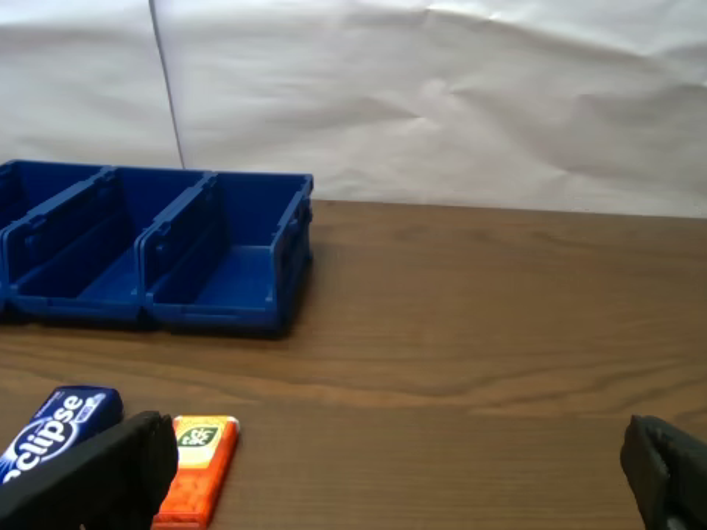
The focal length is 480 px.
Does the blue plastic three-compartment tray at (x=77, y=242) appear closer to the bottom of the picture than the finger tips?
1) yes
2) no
2
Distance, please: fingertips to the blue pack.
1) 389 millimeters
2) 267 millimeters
2
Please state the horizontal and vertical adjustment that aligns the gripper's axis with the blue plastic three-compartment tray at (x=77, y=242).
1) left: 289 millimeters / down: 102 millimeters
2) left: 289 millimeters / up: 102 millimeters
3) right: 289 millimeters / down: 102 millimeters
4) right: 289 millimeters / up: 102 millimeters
1
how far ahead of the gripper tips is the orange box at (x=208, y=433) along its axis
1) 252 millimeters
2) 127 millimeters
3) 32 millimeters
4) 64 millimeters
2
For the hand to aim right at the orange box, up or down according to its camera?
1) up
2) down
2
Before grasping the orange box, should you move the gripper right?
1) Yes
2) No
2
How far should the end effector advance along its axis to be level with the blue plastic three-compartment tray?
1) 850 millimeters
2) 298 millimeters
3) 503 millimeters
2
